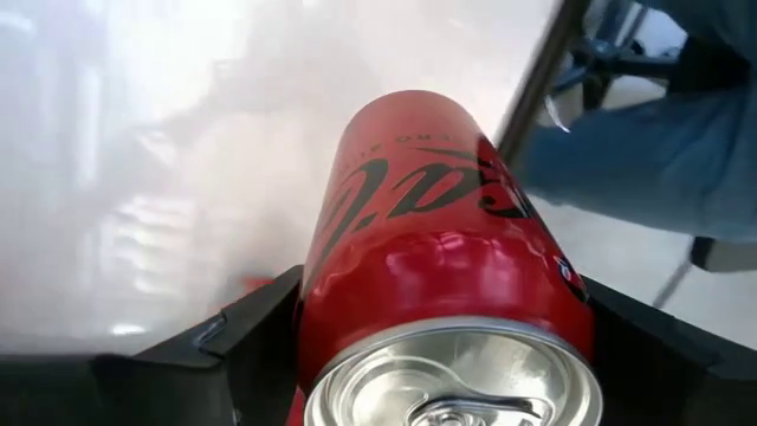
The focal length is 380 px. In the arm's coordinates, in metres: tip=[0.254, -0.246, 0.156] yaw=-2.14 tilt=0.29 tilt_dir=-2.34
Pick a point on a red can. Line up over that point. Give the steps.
Red can: pixel (444, 253)
Where the gripper would land: (417, 283)
Gap right in the picture ~ -0.009 m (as if seen from straight overhead; perspective puts the point's pixel right of the landing spot)
Gap up in the picture ~ 0.029 m
Picture right, in the arm's axes = (cos(yaw), sin(yaw)) = (cos(-2.14), sin(-2.14)) = (-0.539, -0.842)
Picture up, in the arm's axes = (-sin(yaw), cos(yaw)) = (0.842, -0.539)
Move = gap right * picture right + gap up * picture up = -0.009 * (-0.539, -0.842) + 0.029 * (0.842, -0.539) = (0.029, -0.008) m
Goal = tip + move = (0.254, -0.246) + (0.029, -0.008) = (0.283, -0.254) m
Distance to move = sqrt(0.029**2 + (-0.008)**2) = 0.030 m
Lined up to begin with (within 0.02 m)? 0.030 >= 0.02, so no
